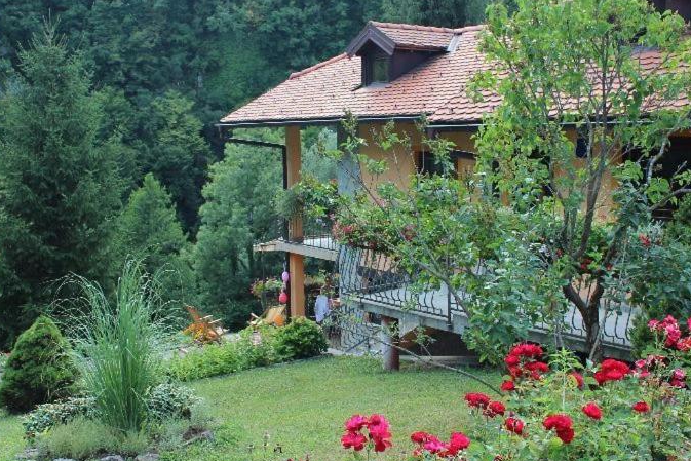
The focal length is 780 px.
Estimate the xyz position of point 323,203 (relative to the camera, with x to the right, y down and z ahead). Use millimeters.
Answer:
(-211, -261, 7622)

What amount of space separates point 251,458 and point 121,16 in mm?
46338

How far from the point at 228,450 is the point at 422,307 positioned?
14.4 feet

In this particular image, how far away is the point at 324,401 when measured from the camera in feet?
29.6

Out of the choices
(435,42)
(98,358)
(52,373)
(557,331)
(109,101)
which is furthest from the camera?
(109,101)

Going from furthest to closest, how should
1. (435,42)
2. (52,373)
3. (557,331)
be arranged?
(435,42) > (52,373) > (557,331)

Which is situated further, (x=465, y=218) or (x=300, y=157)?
(x=300, y=157)

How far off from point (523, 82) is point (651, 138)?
102 centimetres

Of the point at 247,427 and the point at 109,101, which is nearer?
the point at 247,427

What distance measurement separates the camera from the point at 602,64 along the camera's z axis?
555 cm

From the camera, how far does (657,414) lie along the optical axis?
3.49 meters

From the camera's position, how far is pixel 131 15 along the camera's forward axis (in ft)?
158

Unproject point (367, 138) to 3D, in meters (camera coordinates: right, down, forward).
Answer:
(0.41, -1.76, 14.87)

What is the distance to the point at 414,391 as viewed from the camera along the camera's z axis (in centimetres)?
924

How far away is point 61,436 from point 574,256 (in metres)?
4.54

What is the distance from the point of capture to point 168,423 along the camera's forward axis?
279 inches

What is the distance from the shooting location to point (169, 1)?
48.6 metres

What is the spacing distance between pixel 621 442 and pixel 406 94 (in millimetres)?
11605

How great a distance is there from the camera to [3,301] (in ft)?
63.1

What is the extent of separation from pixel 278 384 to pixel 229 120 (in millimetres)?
8268

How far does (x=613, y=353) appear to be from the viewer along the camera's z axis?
8273 millimetres

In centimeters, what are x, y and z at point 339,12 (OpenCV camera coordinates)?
(-39, -1367, 4875)
